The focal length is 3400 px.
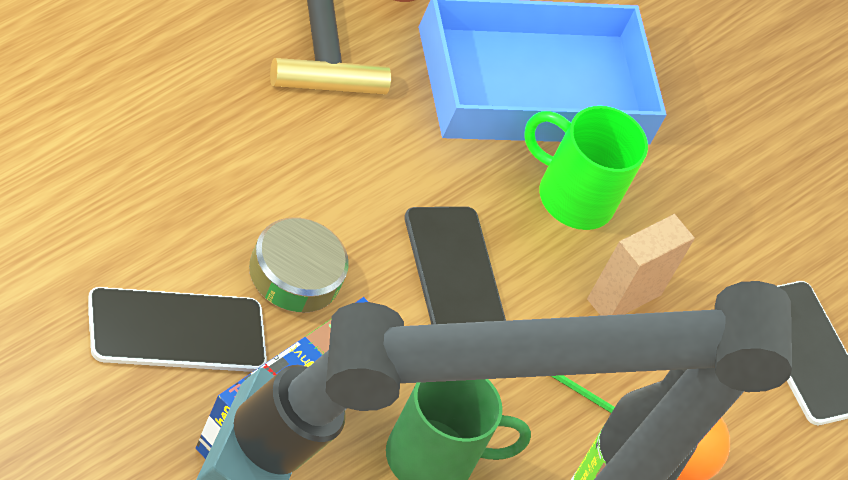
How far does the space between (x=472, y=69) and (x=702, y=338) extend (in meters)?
0.923

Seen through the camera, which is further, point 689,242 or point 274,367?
point 689,242

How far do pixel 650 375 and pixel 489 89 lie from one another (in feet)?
1.098

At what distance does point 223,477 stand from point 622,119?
0.806 metres

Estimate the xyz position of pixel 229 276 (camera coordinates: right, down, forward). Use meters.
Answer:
(-0.173, 0.033, 3.033)

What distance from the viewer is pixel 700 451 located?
9.812 feet

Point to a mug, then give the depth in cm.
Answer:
(588,164), 310.7 cm

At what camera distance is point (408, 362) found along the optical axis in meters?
2.409

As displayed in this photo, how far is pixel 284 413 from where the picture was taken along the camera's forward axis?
96.86 inches

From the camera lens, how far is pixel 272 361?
288.6 centimetres

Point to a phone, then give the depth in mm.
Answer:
(176,329), 2974 mm

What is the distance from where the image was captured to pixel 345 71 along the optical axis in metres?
3.175

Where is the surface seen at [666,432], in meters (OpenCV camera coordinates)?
(0.175, 0.139, 2.456)

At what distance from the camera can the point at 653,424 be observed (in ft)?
8.094

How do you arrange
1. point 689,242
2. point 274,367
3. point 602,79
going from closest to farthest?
point 274,367, point 689,242, point 602,79

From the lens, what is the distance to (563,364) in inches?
94.20

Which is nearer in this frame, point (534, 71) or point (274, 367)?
point (274, 367)

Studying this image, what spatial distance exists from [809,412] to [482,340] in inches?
31.03

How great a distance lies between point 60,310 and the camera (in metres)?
2.961
